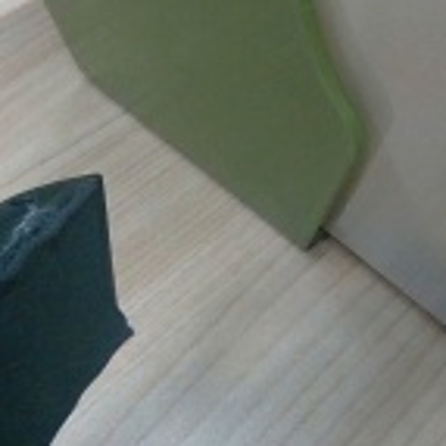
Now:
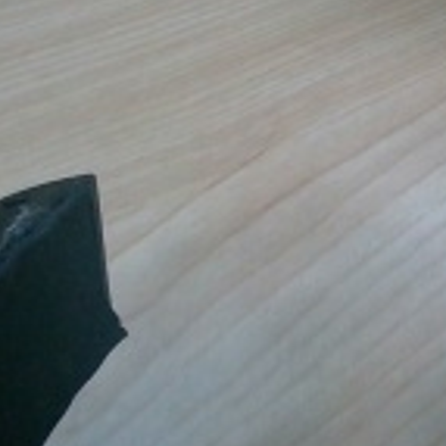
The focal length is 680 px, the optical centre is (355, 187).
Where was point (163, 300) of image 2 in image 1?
out of view
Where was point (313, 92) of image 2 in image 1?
out of view
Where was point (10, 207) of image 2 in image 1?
on the gripper
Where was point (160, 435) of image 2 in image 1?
out of view
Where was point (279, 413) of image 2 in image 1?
out of view
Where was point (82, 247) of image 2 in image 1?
on the gripper
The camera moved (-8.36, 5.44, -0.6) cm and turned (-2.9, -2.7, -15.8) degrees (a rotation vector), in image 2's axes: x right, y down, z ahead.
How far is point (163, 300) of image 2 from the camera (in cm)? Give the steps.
In image 1: out of view, so can't triangulate
Depth by eye ≈ 14.0 cm
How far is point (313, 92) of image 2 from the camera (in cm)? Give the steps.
In image 1: out of view, so can't triangulate
Depth by eye ≈ 17.6 cm
